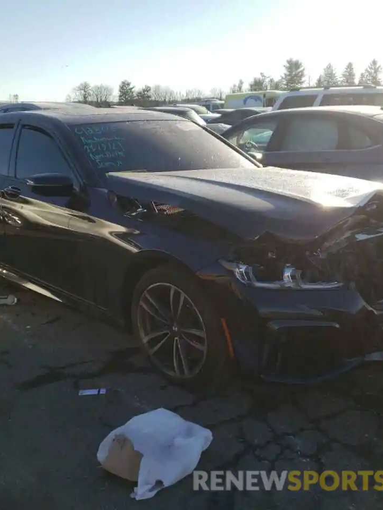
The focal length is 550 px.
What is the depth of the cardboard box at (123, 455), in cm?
258.6
